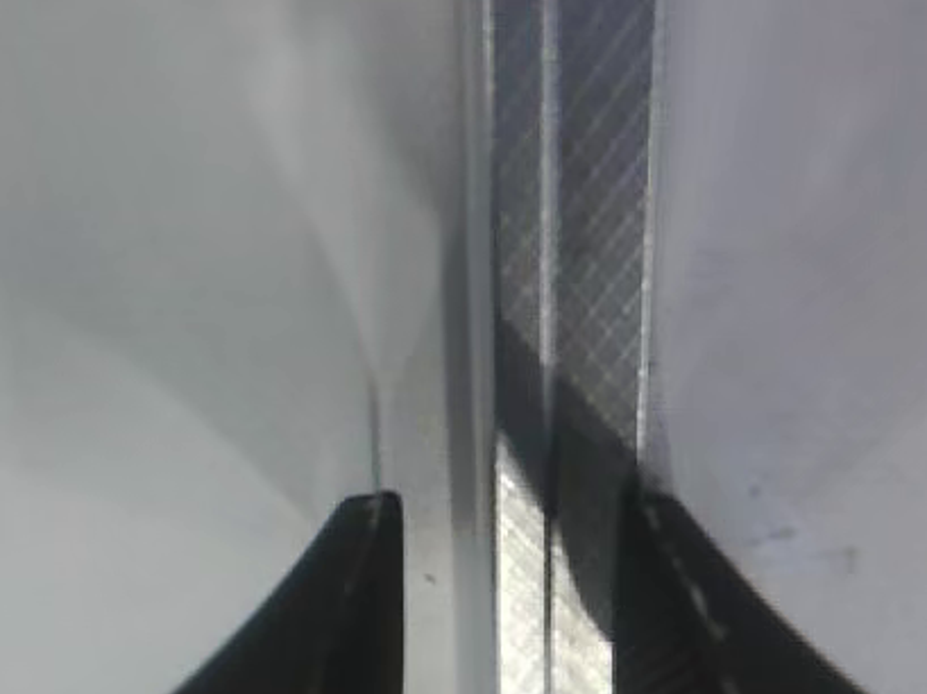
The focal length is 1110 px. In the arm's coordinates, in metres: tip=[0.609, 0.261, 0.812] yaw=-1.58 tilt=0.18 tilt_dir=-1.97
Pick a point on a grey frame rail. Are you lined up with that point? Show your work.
Grey frame rail: pixel (477, 275)
Spot straight below the gripper: (491, 524)
Offset right in the image ≈ -0.001 m
Offset up in the image ≈ 0.032 m
Image right, in the arm's axes = (cos(yaw), sin(yaw)) = (cos(-1.58), sin(-1.58)) = (-0.009, -1.000)
Image up, in the arm's axes = (-sin(yaw), cos(yaw)) = (1.000, -0.009)
Move = offset right · image right + offset up · image up = -0.001 · (-0.009, -1.000) + 0.032 · (1.000, -0.009) = (0.032, 0.001) m
Goal = tip + move = (0.609, 0.261) + (0.032, 0.001) = (0.641, 0.262) m
Length of the move = √(0.032² + 0.001²) = 0.032 m
Lined up (within 0.02 m)? 0.032 ≥ 0.02, so no
